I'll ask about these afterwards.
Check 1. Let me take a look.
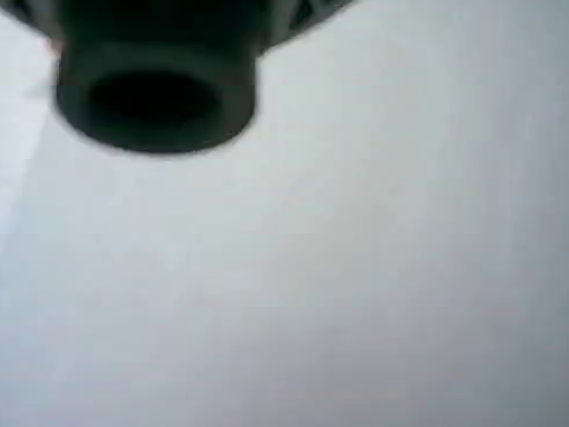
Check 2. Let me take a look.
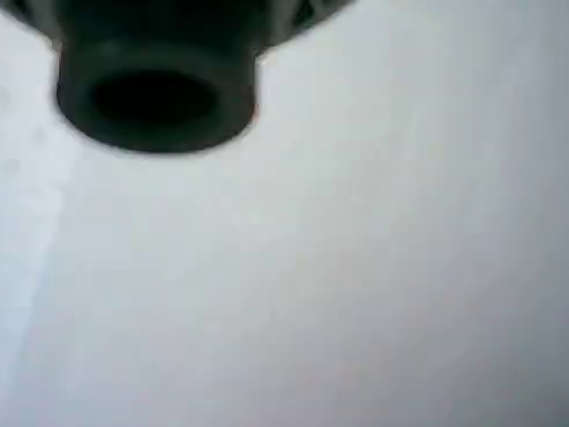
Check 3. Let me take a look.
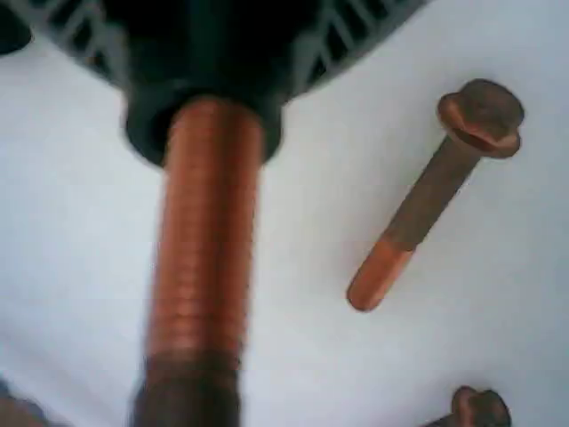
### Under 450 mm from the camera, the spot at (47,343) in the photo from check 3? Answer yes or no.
Yes.

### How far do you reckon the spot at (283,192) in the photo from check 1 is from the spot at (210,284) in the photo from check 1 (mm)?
~52 mm.

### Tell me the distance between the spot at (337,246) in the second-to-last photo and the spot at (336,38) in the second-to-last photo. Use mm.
~106 mm.

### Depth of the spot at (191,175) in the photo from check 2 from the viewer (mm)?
~260 mm.

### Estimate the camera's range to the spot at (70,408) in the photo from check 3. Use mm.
~186 mm.

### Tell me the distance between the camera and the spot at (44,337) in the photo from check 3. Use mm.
~206 mm.

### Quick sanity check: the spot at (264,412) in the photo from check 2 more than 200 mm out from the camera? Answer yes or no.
Yes.

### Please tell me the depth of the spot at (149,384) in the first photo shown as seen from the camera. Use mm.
~240 mm.

